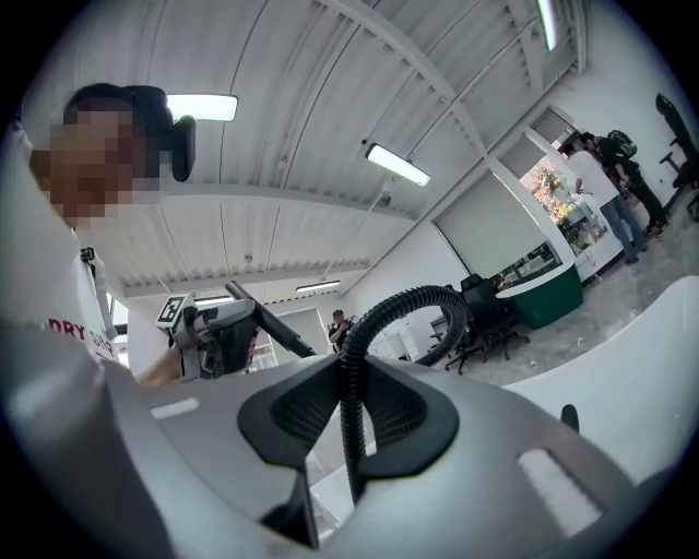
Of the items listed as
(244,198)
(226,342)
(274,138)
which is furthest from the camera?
(244,198)

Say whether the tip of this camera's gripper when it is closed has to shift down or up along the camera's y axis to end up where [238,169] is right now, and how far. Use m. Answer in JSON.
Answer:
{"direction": "up", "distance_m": 1.084}

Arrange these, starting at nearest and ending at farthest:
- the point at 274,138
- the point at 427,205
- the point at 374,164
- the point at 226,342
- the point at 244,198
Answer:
the point at 226,342 < the point at 274,138 < the point at 244,198 < the point at 374,164 < the point at 427,205

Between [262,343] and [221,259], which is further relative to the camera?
[262,343]

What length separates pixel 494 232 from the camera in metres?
2.352

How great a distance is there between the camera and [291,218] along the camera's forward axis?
2157 mm

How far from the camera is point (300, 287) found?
3499mm

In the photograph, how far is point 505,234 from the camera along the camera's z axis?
2.207 metres

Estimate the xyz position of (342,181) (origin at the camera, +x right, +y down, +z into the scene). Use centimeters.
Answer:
(-16.7, -120.0, 195.3)

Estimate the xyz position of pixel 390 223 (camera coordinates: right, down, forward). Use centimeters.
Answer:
(72.5, -106.1, 326.7)

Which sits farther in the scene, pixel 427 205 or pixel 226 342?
pixel 427 205

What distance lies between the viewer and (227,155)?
1076 millimetres

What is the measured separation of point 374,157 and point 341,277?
11.214ft

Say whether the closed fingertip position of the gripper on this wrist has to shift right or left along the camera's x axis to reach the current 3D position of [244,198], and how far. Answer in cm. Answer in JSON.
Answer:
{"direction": "left", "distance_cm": 114.0}

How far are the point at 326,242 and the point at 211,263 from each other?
2.004 meters

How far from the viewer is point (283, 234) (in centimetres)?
235.5

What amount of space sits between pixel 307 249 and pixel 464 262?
9.964 feet

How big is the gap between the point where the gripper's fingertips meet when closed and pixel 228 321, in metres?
0.203

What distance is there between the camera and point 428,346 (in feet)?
10.729

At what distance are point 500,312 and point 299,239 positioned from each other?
10.668 feet

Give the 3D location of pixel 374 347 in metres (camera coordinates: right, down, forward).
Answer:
(0.514, 2.005, 4.258)

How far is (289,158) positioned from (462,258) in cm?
325.8

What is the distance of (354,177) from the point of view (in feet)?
6.434

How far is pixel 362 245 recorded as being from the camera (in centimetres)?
366.2

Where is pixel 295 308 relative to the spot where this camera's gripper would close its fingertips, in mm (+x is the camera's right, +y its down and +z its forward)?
(-1770, 953, 4553)

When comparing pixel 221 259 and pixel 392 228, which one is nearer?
pixel 221 259

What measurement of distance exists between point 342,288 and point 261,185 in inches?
159.38
